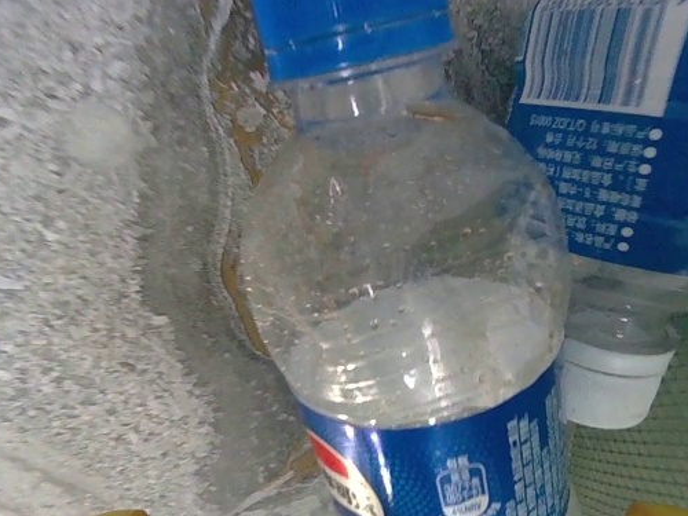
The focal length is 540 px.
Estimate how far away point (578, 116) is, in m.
0.092
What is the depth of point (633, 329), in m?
0.114
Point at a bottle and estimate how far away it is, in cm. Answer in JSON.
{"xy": [403, 273], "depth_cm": 8.3}
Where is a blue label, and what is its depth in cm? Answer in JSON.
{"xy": [453, 501], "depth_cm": 9.7}
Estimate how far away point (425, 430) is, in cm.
8.9
